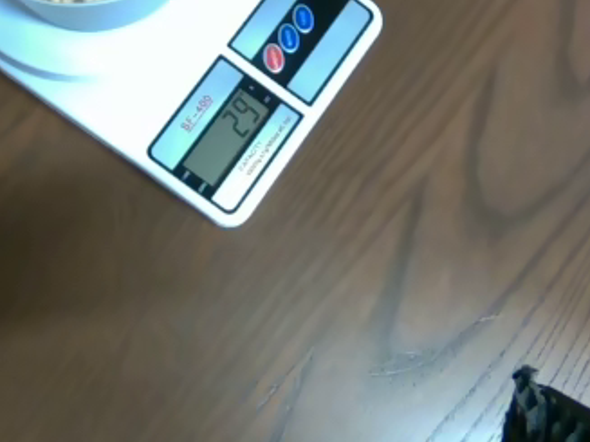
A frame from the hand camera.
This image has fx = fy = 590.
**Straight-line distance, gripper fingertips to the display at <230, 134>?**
That's about 0.223 m.

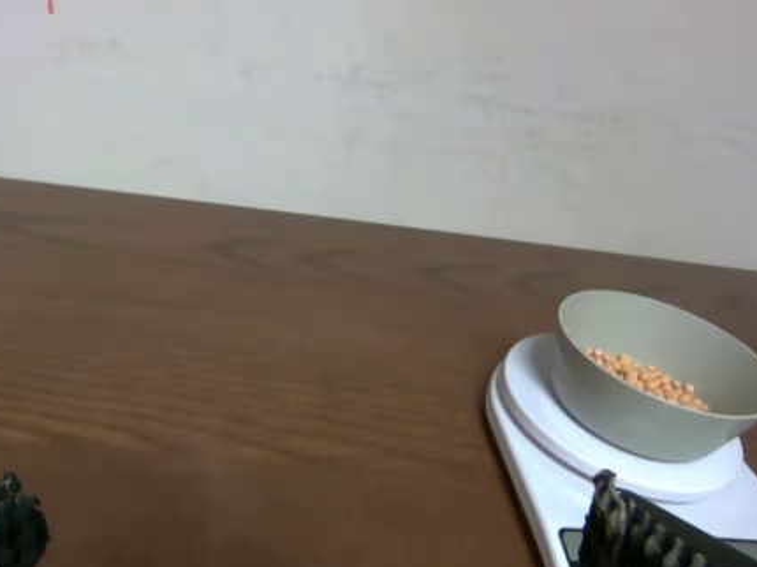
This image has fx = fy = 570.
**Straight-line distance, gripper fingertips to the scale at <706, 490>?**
That's about 0.298 m.

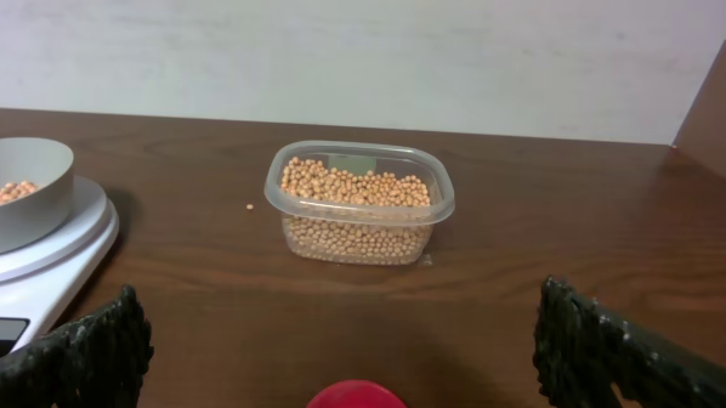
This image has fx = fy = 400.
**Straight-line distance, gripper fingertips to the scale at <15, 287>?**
That's about 0.296 m.

